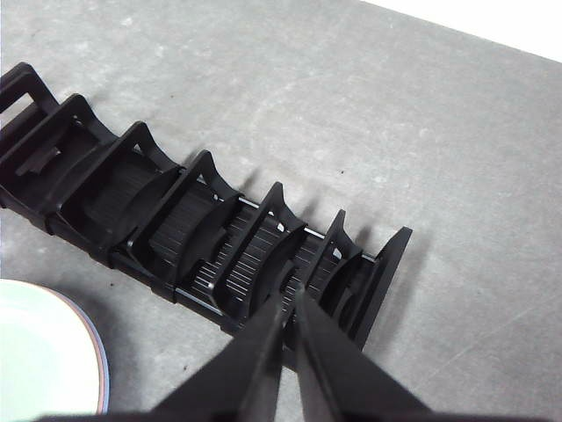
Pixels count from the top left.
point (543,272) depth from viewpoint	360 millimeters
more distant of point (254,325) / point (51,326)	Point (51,326)
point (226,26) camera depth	538 millimeters
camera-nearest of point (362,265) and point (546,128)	Point (362,265)
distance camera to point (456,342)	329 millimeters
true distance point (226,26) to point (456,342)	469 millimeters
